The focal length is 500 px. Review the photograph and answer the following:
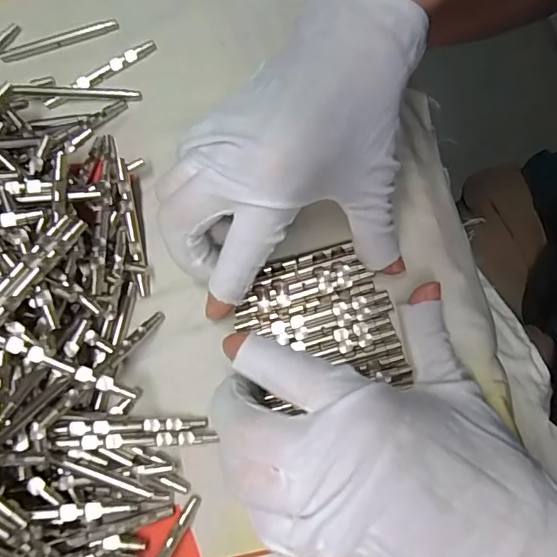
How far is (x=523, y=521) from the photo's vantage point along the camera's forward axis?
0.163m

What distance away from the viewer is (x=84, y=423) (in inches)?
8.70

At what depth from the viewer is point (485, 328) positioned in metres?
0.231

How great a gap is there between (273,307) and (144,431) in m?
0.080

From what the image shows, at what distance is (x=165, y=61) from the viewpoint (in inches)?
11.08

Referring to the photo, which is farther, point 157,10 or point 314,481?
point 157,10

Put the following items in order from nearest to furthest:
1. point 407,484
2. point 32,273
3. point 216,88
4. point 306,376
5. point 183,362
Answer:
point 407,484 → point 306,376 → point 32,273 → point 183,362 → point 216,88

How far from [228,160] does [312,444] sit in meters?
0.112

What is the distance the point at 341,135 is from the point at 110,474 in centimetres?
17.0

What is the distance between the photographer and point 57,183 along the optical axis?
229 millimetres

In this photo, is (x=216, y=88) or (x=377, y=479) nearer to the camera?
(x=377, y=479)

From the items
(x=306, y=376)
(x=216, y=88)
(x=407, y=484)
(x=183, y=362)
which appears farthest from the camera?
(x=216, y=88)

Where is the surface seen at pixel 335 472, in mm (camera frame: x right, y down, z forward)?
(21, 68, 175)

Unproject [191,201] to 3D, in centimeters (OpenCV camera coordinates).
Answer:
(-3.5, -3.1, 20.4)

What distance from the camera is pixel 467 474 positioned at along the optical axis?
17.0cm

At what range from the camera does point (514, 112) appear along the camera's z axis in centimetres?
47.0

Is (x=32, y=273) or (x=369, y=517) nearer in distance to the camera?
(x=369, y=517)

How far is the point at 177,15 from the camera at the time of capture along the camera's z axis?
0.288 m

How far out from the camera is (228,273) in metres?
0.210

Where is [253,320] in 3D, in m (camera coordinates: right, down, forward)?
(-0.011, 0.020, 0.239)

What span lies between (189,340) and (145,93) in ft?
0.457

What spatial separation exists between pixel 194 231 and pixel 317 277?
2.55 inches
